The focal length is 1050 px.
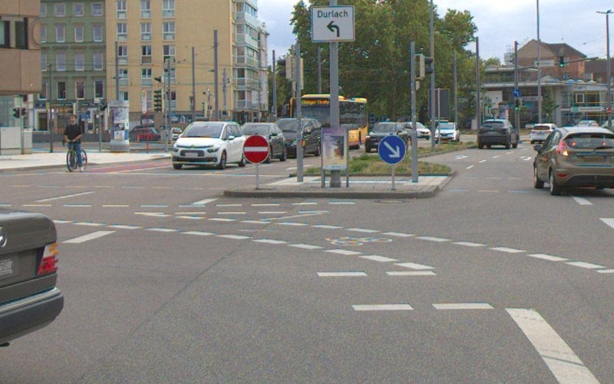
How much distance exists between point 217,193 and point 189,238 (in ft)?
29.5

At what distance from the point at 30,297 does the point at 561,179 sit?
1790cm

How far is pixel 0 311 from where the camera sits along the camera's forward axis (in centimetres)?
532

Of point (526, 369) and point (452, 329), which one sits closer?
point (526, 369)

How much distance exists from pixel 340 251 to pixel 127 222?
5.00 metres

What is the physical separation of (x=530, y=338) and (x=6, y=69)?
42146 mm

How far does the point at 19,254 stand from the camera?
5340 millimetres

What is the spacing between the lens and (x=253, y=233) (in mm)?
14654

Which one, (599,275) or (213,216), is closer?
(599,275)

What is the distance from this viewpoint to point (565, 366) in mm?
6683

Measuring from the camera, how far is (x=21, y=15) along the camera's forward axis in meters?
46.8

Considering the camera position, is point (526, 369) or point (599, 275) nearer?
point (526, 369)

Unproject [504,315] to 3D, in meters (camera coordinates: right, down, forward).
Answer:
(1.60, 0.95, 8.46)

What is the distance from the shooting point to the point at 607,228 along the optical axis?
15.2 meters

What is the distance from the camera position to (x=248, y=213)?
59.3 ft

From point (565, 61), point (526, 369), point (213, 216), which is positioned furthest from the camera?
point (565, 61)

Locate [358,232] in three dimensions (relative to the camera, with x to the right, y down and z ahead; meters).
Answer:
(0.72, 0.54, 14.63)

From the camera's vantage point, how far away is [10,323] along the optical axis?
17.8ft

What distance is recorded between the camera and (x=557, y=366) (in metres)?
6.77

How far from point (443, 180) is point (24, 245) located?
915 inches

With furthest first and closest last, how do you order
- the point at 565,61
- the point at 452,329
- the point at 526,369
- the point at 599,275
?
the point at 565,61 > the point at 599,275 > the point at 452,329 > the point at 526,369

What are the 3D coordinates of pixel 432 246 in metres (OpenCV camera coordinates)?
(1.58, 0.65, 13.10)

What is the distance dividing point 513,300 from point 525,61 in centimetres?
7075
